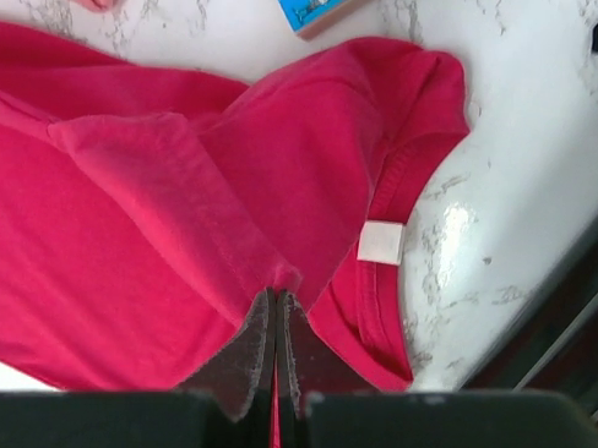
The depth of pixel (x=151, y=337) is 38.9 cm.
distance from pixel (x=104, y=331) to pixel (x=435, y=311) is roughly 27.0 cm
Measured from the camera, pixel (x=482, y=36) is 29.0 cm away.
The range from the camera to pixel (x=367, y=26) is 30.3 cm.
